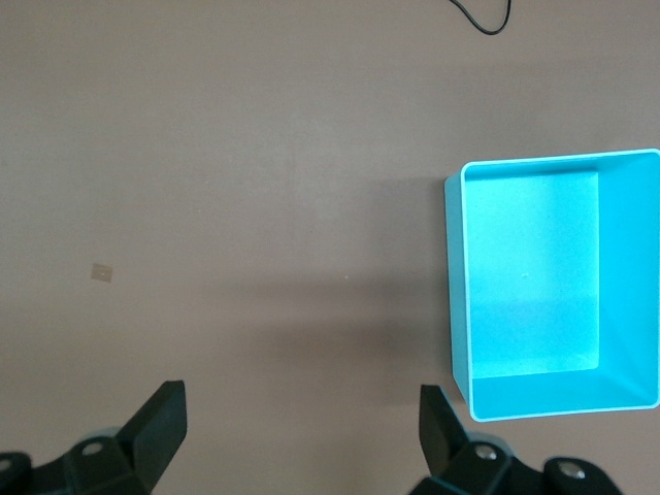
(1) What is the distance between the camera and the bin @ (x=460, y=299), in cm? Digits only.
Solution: 51.8
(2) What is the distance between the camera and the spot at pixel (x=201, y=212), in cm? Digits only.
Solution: 56.6
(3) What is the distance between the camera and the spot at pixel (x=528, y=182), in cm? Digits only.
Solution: 56.3
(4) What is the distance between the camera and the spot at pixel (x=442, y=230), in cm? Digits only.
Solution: 57.1
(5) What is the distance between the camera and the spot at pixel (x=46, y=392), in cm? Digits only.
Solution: 58.9
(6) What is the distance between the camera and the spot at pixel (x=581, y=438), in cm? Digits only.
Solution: 60.4
